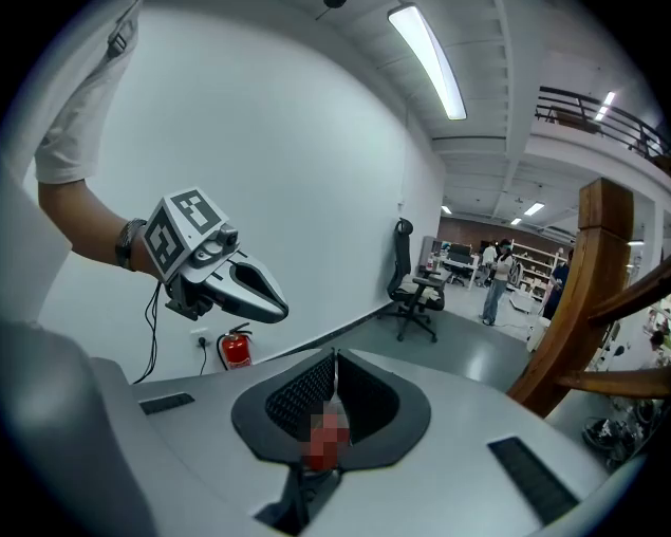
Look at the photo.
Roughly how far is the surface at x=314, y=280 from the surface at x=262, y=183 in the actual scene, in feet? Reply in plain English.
Just about 2.1 feet.
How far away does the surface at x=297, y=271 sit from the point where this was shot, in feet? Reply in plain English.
3.1 feet or so.
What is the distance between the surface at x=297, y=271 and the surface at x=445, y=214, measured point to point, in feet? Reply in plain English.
Just about 20.9 feet.
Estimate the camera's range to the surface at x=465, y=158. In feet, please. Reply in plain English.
Maybe 6.8 feet.
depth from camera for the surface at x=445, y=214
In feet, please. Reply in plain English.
Around 16.9 feet.
